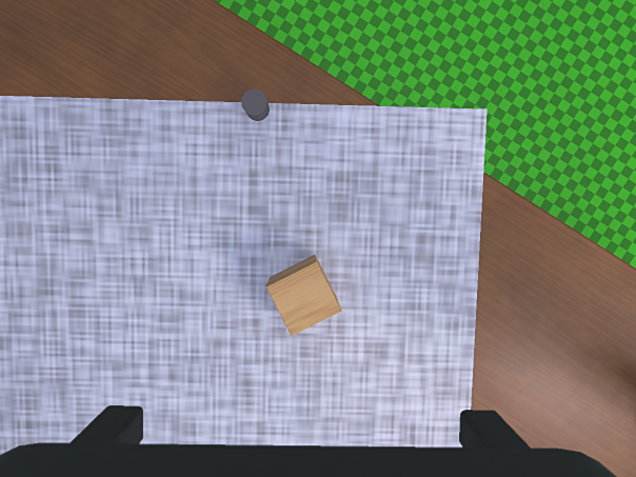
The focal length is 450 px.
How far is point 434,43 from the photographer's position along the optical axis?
3.375 ft

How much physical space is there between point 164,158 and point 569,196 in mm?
974

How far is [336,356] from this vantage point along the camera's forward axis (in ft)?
1.525

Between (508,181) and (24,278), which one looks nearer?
(24,278)

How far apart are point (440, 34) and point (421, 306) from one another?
31.37 inches

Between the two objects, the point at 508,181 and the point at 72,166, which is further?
the point at 508,181

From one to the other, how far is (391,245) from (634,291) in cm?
25.7

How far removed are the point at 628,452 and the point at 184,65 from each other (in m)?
0.607

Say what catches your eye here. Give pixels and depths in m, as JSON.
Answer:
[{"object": "cylinder", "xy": [255, 104], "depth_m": 0.409}, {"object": "block", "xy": [302, 295], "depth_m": 0.406}]

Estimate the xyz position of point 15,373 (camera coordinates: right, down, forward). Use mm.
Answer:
(-309, 138, 455)

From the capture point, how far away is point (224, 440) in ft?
1.539

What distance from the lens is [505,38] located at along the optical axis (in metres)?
1.033

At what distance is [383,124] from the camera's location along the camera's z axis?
1.462ft

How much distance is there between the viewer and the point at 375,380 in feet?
1.538

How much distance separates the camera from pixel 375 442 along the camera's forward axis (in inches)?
18.69

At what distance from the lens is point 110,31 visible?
42.9cm

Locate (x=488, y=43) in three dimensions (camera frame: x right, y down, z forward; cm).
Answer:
(38.9, -44.5, 103.3)
